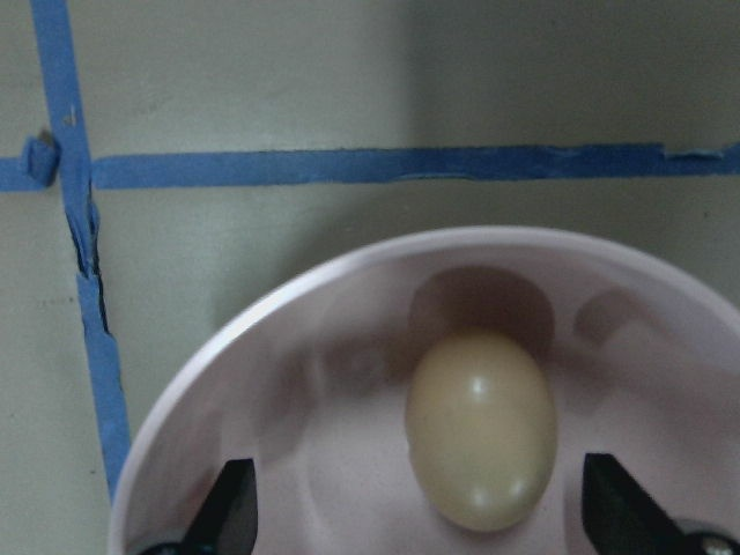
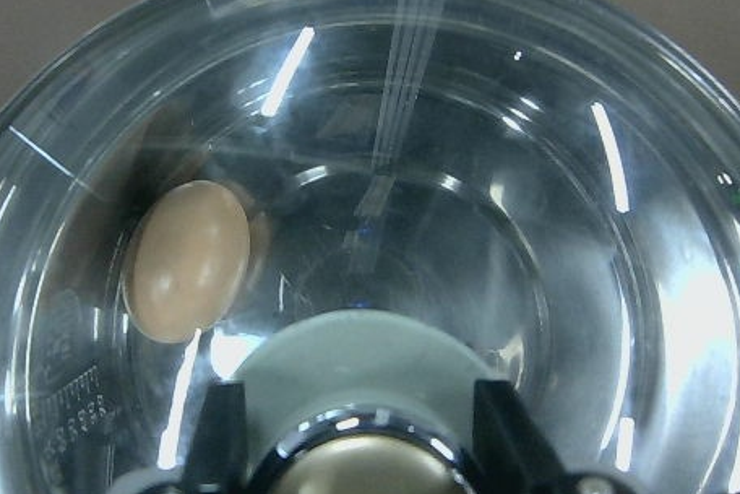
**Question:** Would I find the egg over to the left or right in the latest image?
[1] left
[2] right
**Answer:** [1] left

